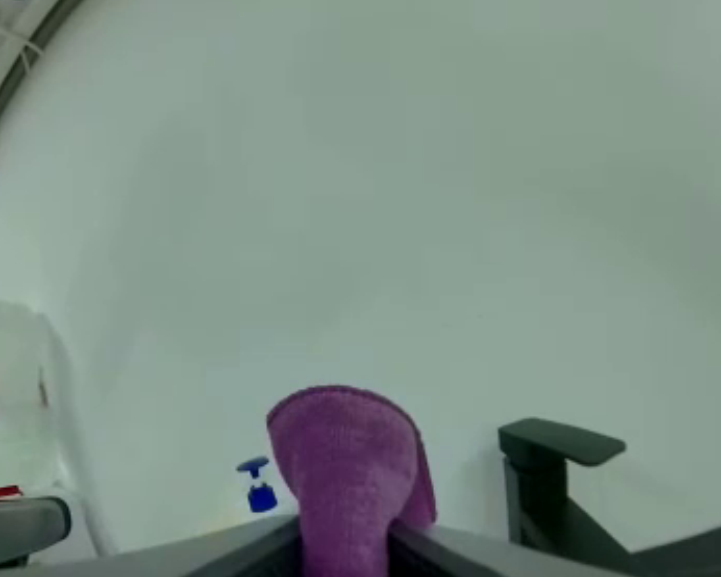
Camera distance of the spot at pixel (405, 257)? Round it. -> 33 centimetres
Camera distance of the spot at pixel (463, 355)? Round it. -> 30 centimetres
Camera distance of the spot at pixel (505, 269)? Round it. -> 30 centimetres
